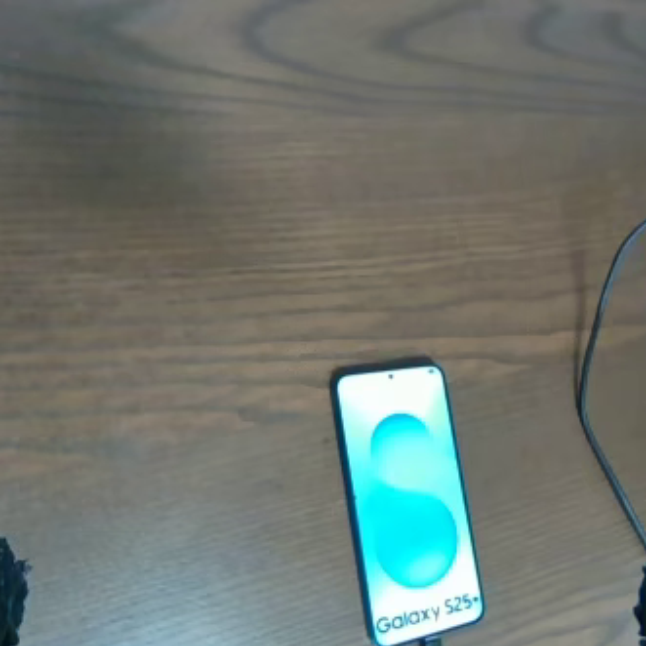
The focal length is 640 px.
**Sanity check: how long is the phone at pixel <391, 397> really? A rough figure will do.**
about 16 centimeters

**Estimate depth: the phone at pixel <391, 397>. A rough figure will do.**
about 38 centimeters

